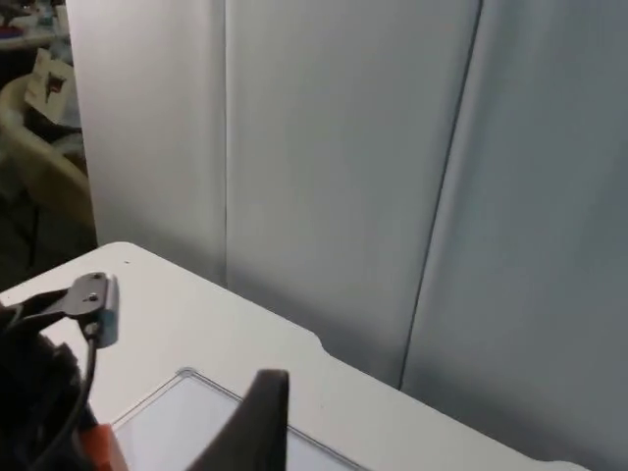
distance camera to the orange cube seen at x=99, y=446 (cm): 44.8
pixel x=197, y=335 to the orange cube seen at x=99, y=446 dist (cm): 50.9
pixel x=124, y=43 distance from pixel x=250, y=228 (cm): 37.8
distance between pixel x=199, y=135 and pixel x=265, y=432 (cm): 97.0
